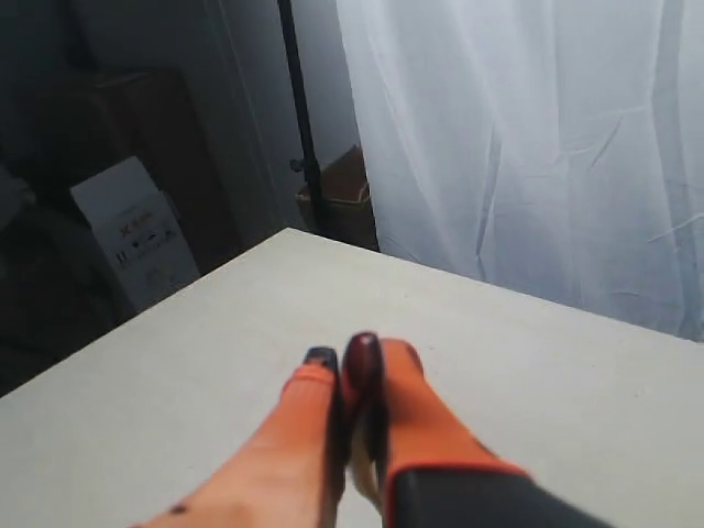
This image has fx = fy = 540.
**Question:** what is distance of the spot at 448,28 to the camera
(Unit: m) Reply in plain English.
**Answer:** It's about 0.64 m away.

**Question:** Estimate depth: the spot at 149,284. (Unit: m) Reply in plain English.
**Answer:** Maybe 1.48 m.

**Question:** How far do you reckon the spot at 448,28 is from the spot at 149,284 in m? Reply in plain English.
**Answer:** Close to 1.13 m.

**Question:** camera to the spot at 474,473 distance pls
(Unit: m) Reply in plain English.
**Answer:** Somewhere near 0.07 m.

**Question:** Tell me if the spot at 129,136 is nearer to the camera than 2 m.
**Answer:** yes

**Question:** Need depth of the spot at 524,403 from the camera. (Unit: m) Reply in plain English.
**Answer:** Roughly 0.45 m from the viewpoint.

